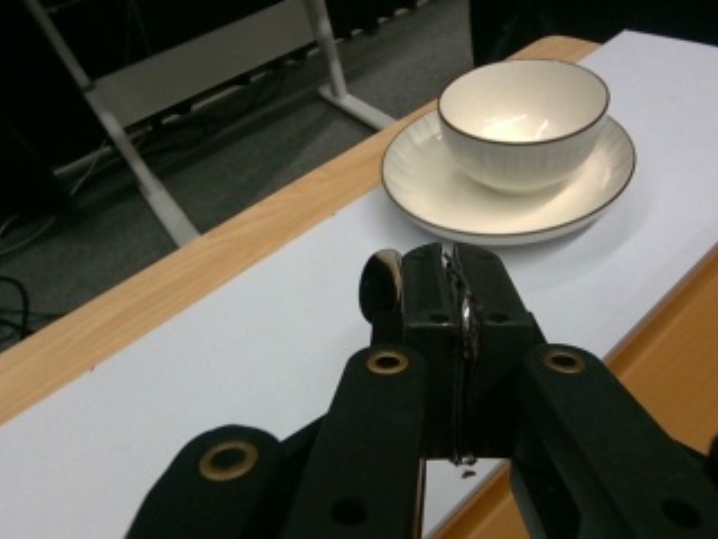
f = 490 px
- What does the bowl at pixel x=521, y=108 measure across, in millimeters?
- Approx. 100 millimeters
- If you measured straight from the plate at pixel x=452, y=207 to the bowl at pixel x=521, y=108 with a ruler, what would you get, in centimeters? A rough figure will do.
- Approx. 9 centimeters
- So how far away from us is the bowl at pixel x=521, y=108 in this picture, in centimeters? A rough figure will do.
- Approx. 37 centimeters
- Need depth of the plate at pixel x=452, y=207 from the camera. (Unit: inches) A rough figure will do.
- Approx. 14 inches
